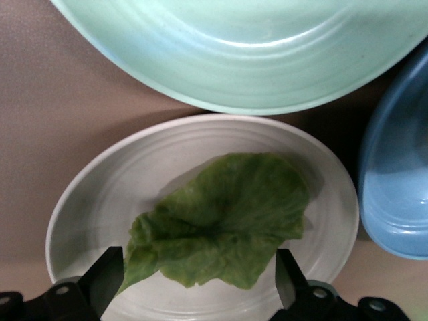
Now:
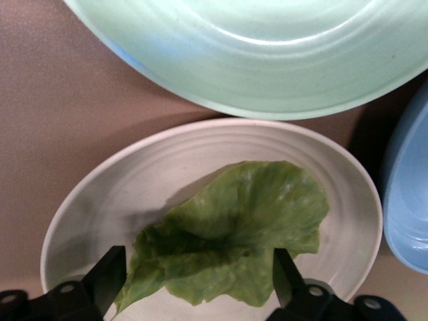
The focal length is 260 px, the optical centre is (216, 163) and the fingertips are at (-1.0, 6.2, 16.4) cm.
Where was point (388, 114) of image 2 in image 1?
[360, 107]
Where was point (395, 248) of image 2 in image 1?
[373, 233]
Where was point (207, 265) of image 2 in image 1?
[198, 250]
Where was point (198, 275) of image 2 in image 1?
[189, 258]
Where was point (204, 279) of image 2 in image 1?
[196, 263]
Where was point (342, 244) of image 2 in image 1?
[324, 230]
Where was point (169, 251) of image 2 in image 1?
[163, 236]
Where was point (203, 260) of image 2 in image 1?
[194, 245]
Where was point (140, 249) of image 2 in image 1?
[136, 235]
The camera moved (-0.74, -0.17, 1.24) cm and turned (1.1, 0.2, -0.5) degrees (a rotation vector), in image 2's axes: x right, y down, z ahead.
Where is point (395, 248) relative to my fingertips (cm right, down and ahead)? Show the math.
Match in image 1: (373, 233)
Lens distortion: small
With the camera's turn undone = (373, 233) rotated by (-1.1, -0.2, 0.5) degrees = (372, 240)
Disparity in x = 372 - 395 = -23 px
Pixels from centre = 372 - 216 = 156 px
Depth = (focal length * move right - pixels from centre * move ahead) / disparity = (260 * (-0.74) - 156 * 1.24) / (-23) = (-192.4 - 193.44) / (-23) = -385.84 / (-23) = 16.8 cm
Right of the camera: about 11.8 cm
Down from the camera: about 5.5 cm
Offset = (right, down, depth) - fingertips = (11.8, 5.5, 16.8) - (-1.0, 6.2, 16.4) = (12.8, -0.7, 0.4) cm
Would closing now pinch that exact spot? no
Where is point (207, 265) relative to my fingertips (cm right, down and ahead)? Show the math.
Match in image 1: (198, 250)
Lens distortion: small
With the camera's turn undone = (198, 250) rotated by (-1.1, -0.2, 0.5) degrees = (196, 255)
Disparity in x = 196 - 207 = -11 px
Pixels from centre = 196 - 216 = -20 px
Depth = (focal length * move right - pixels from centre * move ahead) / disparity = (260 * (-0.74) - (-20) * 1.24) / (-11) = (-192.4 - (-24.8)) / (-11) = -167.6 / (-11) = 15.2 cm
Right of the camera = (x - centre x) * depth / focal length = (207 - 216) * 15.2 / 260 = -0.5 cm
Down from the camera = (y - centre y) * depth / focal length = (265 - 163) * 15.2 / 260 = 6.0 cm
Offset = (right, down, depth) - fingertips = (-0.5, 6.0, 15.2) - (-1.0, 6.2, 16.4) = (0.5, -0.2, -1.2) cm
Would closing now pinch that exact spot? yes
